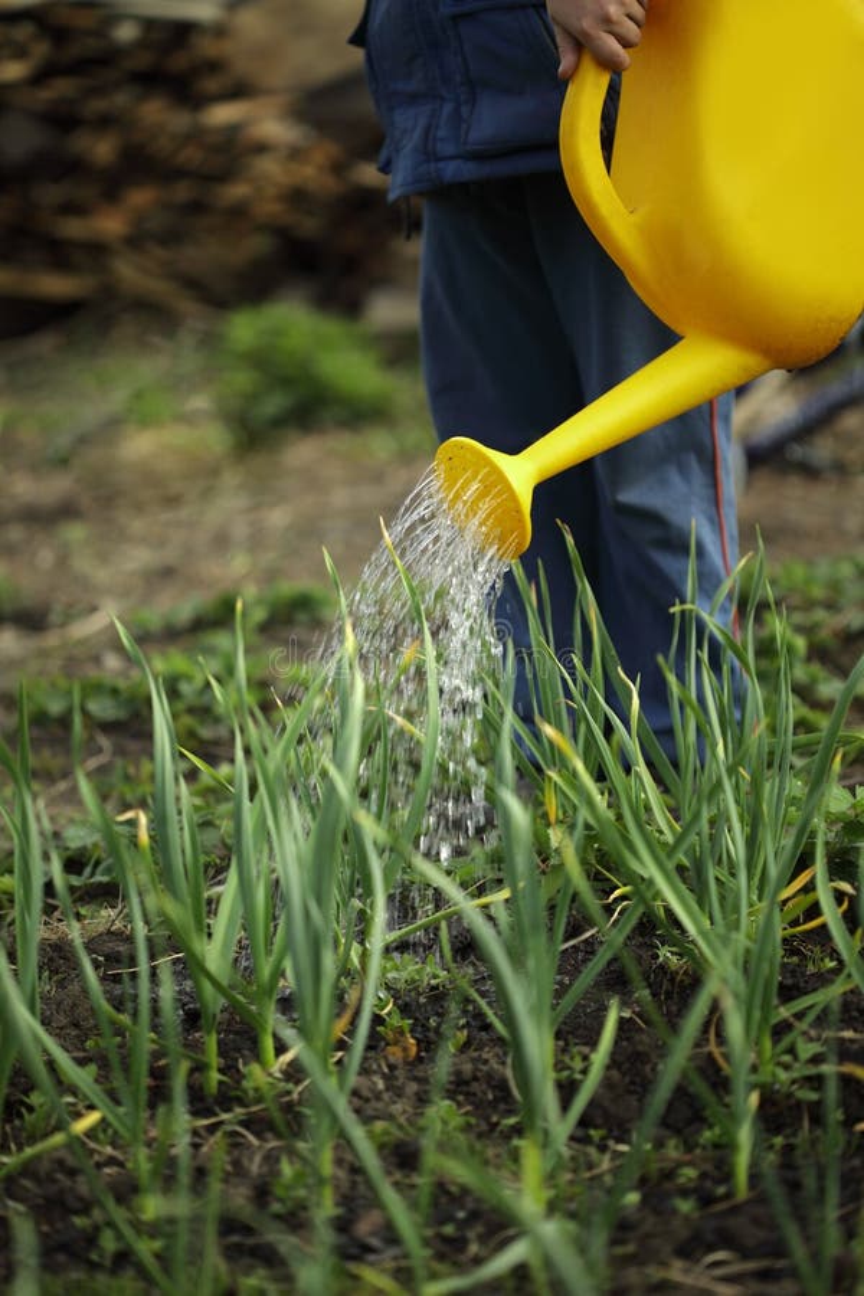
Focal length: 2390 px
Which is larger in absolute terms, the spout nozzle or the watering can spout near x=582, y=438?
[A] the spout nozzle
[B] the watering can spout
[B]
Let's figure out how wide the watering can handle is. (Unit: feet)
0.1 ft
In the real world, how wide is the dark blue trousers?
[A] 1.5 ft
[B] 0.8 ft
[B]
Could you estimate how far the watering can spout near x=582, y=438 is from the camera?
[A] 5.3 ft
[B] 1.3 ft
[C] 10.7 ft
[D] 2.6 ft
[A]
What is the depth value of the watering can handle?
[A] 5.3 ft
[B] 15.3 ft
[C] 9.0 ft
[A]
